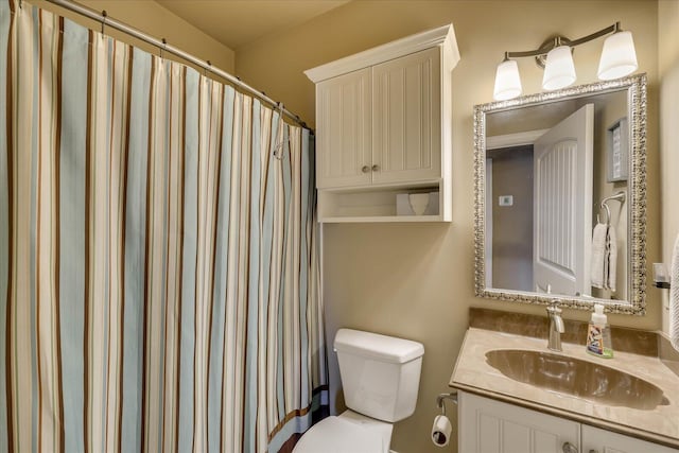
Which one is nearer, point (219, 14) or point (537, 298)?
point (537, 298)

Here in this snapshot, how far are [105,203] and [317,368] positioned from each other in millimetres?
1369

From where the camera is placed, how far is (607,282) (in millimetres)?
1148

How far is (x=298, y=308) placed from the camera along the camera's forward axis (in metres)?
1.60

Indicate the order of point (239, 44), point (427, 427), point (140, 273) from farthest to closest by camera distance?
1. point (239, 44)
2. point (427, 427)
3. point (140, 273)

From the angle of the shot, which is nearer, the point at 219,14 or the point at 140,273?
the point at 140,273

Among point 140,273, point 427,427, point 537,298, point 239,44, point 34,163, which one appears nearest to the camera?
point 34,163

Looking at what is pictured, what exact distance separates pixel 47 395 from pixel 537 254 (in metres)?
1.69

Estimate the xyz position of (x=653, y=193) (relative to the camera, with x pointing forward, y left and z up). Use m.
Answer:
(1.08, -1.13, 0.12)

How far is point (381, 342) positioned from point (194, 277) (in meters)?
0.93

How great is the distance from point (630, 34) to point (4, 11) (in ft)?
6.03

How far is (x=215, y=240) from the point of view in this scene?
115cm

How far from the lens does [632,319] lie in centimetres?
111

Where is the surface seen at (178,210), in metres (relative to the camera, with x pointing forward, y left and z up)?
(1.03, 0.55, 0.05)

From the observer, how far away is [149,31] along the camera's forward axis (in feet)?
5.49

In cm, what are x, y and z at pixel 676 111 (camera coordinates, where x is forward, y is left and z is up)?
(96, -108, 37)

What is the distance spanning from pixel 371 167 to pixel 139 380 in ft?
3.95

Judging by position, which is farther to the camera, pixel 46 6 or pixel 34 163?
pixel 46 6

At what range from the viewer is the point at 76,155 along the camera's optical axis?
0.82m

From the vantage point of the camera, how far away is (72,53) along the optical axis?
2.61 feet

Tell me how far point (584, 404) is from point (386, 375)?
2.55 ft

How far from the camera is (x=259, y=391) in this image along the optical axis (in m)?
1.31

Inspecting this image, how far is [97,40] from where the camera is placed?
32.8 inches
